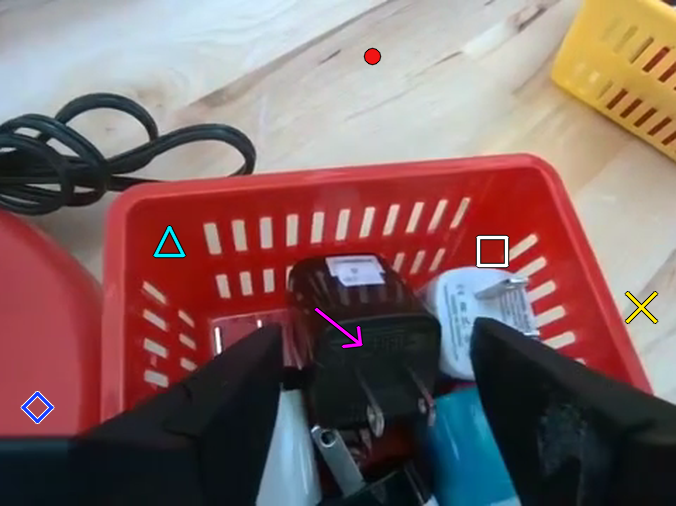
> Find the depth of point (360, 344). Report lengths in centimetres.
Looks like 10.5 centimeters.
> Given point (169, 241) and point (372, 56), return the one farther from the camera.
Point (372, 56) is the farther one.
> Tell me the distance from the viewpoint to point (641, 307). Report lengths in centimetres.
Looks like 17.3 centimeters.
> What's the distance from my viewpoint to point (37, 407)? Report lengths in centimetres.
11.2 centimeters or so.
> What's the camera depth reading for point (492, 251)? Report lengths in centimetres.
The depth is 13.7 centimeters.
